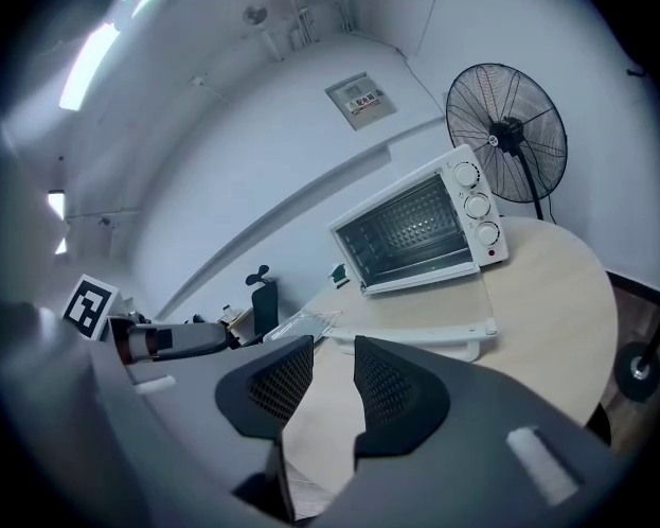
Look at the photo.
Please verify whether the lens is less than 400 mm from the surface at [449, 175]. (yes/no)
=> Yes
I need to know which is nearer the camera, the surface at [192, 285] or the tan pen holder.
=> No tan pen holder visible
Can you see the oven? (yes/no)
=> Yes
